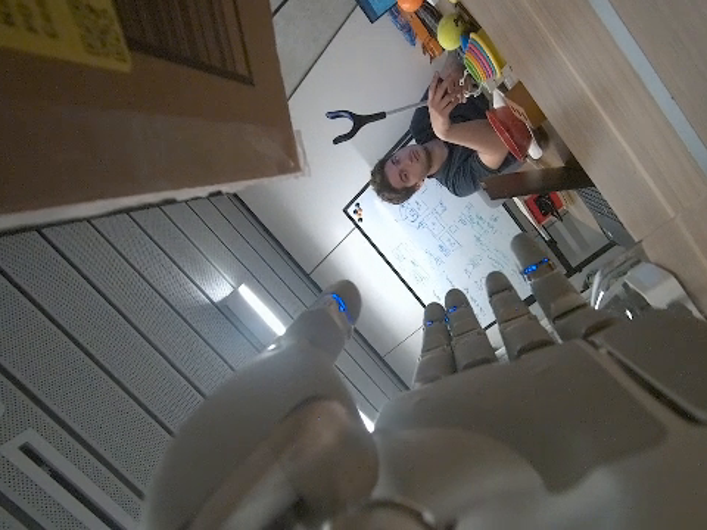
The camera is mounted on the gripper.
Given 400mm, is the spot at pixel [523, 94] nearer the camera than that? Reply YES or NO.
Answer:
NO.
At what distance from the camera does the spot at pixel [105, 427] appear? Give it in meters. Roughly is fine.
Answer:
Approximately 1.25m.
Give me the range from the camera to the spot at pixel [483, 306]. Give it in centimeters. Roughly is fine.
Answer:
Approximately 204cm.
